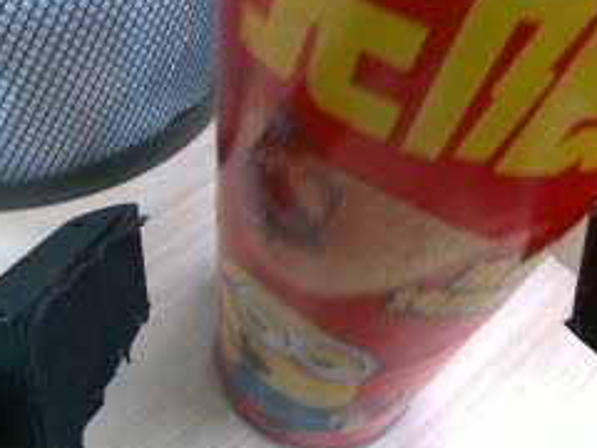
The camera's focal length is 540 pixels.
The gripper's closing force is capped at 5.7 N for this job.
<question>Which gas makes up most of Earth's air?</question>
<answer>Nitrogen</answer>
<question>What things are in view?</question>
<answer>A red can, a mesh bin, black gripper fingers and a light wooden surface</answer>
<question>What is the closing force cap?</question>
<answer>The closing force is capped at 5.7 N.</answer>
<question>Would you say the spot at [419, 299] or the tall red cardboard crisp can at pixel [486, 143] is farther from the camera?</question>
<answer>spot at [419, 299]</answer>
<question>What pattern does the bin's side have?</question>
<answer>A mesh of small holes</answer>
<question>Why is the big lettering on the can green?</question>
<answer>The big lettering on the can is actually yellow, not green.</answer>
